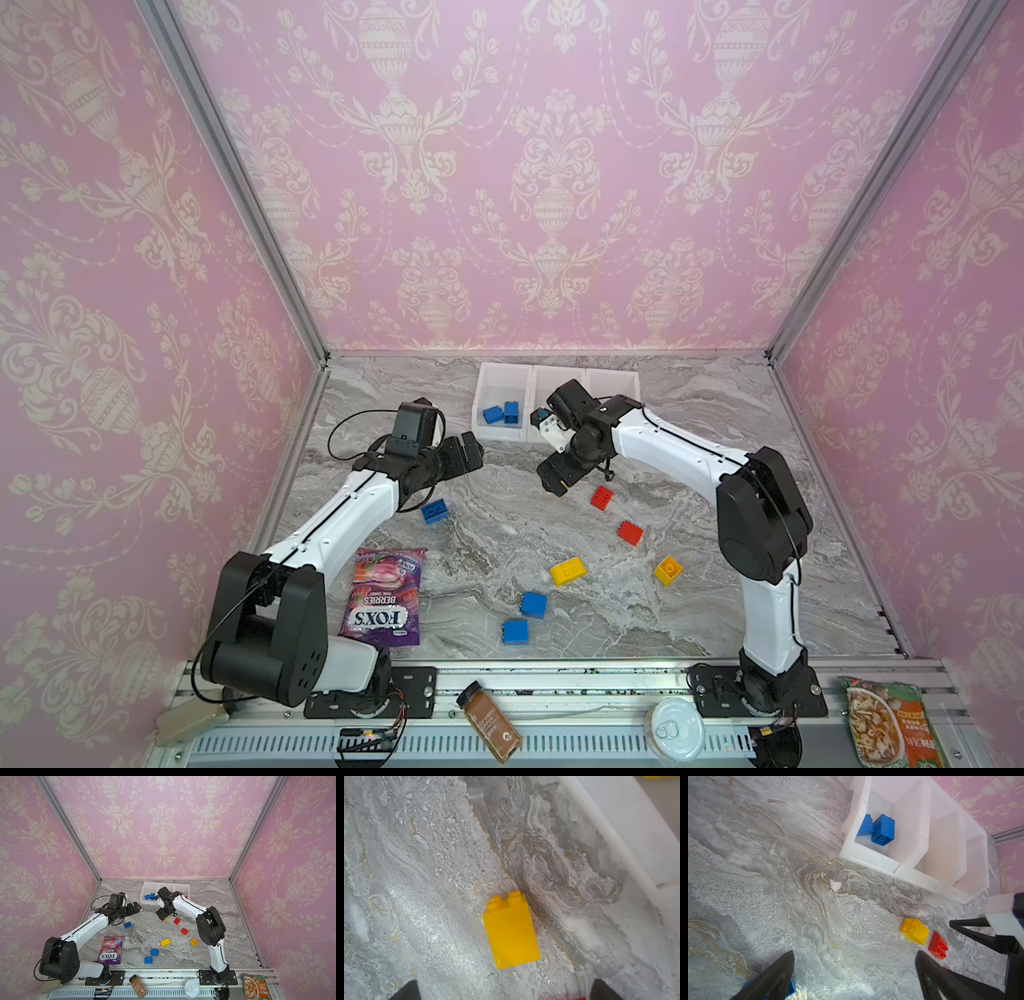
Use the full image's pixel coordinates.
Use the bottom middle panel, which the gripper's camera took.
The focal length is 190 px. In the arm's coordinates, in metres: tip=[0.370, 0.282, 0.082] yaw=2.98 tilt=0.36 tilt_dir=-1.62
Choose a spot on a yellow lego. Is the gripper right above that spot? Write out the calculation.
Yellow lego: at (511, 931)
Where the gripper would land: (503, 956)
Gap right in the image ≈ 0.005 m
Gap up in the image ≈ 0.017 m
Image right, in the arm's axes = (cos(yaw), sin(yaw)) = (cos(2.98), sin(2.98)) = (-0.987, 0.161)
Image up, in the arm's axes = (-sin(yaw), cos(yaw)) = (-0.161, -0.987)
Move = gap right * image right + gap up * image up = 0.005 * (-0.987, 0.161) + 0.017 * (-0.161, -0.987) = (-0.008, -0.016) m
Goal = tip + move = (0.370, 0.282) + (-0.008, -0.016) = (0.362, 0.266) m
Distance to move = sqrt((-0.008)^2 + (-0.016)^2) = 0.018 m
Lined up (within 0.02 m)? 0.018 < 0.02, so yes
